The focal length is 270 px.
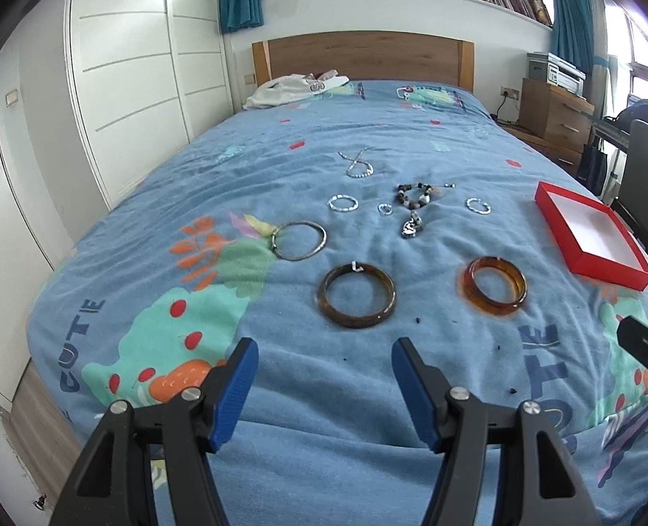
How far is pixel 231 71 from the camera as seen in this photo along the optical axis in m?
1.59

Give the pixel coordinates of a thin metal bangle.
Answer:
(298, 240)

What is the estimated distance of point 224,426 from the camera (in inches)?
2.58

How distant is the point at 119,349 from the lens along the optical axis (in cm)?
21.5

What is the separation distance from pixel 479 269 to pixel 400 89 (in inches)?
54.63

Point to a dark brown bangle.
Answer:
[356, 295]

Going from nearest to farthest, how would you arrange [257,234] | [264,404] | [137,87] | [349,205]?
[264,404], [257,234], [349,205], [137,87]

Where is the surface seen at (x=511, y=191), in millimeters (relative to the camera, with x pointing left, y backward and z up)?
(-346, -384, 136)

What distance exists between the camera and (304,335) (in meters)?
0.22

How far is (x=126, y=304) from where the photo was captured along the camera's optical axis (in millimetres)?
265

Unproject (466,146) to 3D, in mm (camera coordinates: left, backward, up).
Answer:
(-380, -581, 315)

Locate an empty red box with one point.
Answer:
(591, 235)

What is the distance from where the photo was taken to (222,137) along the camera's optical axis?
793mm

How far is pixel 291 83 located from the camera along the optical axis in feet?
4.20

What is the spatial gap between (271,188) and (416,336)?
12.38 inches

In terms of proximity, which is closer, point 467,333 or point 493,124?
point 467,333

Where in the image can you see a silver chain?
(358,164)

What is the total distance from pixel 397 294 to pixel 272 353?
12.8cm

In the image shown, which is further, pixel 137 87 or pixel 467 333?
pixel 137 87

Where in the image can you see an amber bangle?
(495, 285)

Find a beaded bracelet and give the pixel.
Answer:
[416,194]

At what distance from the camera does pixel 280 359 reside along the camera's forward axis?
0.20m

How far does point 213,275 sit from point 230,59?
2.12 meters
